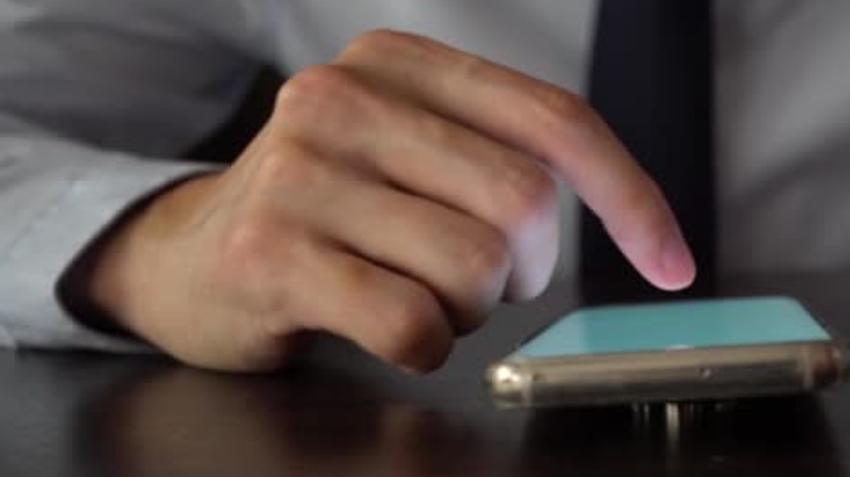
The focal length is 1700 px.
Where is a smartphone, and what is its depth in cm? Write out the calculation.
Pixel: (673, 355)
Edge pixels: (485, 373), (843, 344)
Span in the image = √((843 − 485)² + (373 − 344)²) = 359 px
Physical span ≈ 7.4 cm
Depth = focal length × physical span ÷ span in the image = 1700 × 7.4 ÷ 359 = 35.0 cm
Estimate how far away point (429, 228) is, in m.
0.418
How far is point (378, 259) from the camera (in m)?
0.424
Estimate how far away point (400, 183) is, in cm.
43.5
